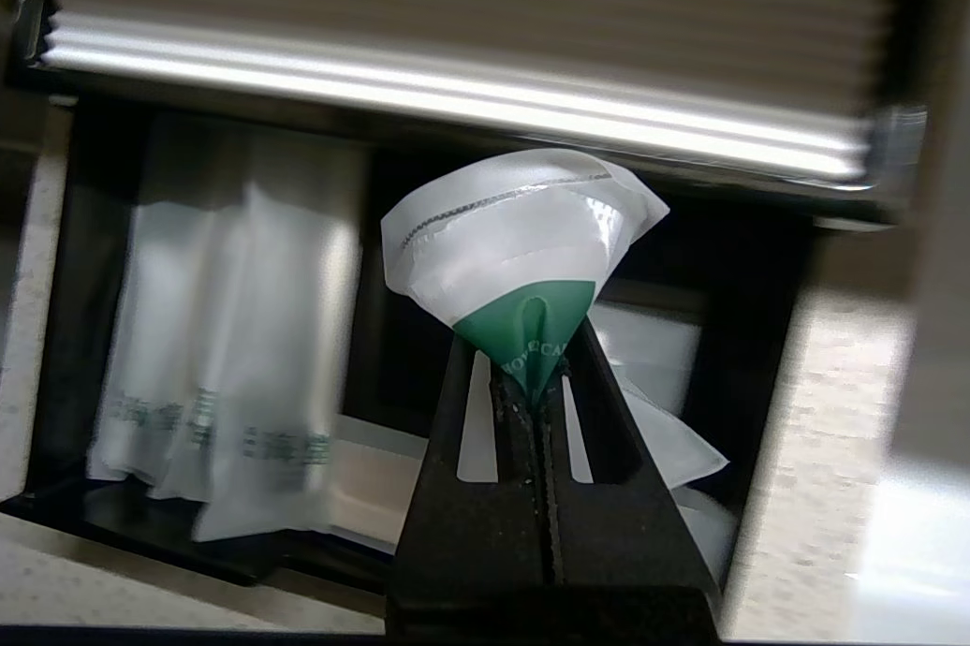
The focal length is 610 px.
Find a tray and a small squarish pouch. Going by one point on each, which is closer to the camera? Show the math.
Tray: pixel (113, 518), depth ≈ 17.9 cm
Small squarish pouch: pixel (515, 238), depth ≈ 11.3 cm
Depths: 11.3 < 17.9
Closer to the camera: small squarish pouch
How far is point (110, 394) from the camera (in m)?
0.196
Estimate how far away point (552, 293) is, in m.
0.110
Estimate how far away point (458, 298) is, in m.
0.113
